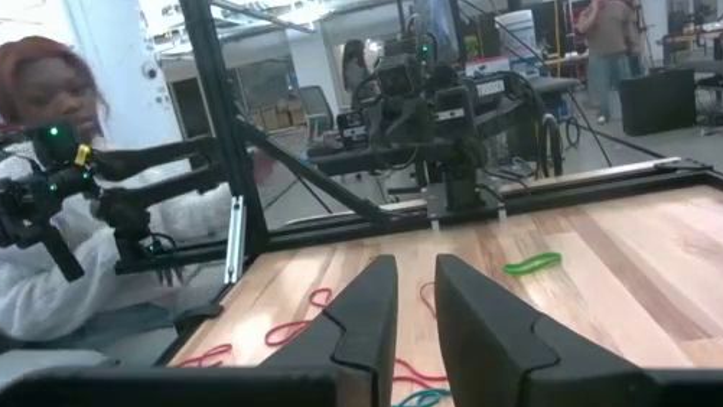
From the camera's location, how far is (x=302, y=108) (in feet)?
14.60

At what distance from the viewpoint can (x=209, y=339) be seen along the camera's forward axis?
22.11 inches

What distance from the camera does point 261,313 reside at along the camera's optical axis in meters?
0.60

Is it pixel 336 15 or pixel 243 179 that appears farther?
pixel 336 15

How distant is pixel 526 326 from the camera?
0.230 feet

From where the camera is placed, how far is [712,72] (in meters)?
3.93

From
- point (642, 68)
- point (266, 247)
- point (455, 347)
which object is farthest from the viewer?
point (642, 68)

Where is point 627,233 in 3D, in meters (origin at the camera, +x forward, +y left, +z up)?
(0.598, -0.346, -0.039)

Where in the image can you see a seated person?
(20, 287)

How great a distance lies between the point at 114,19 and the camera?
4.00 metres

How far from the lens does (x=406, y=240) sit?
2.437ft

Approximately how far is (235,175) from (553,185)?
0.55m

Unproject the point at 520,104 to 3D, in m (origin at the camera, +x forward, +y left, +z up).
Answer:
(0.862, -0.297, 0.185)

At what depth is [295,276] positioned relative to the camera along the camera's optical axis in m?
0.69

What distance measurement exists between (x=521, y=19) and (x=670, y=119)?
3430mm

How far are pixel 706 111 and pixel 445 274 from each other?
16.609ft

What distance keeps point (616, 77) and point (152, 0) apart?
13.997 ft

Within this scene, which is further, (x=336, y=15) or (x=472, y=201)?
(x=336, y=15)
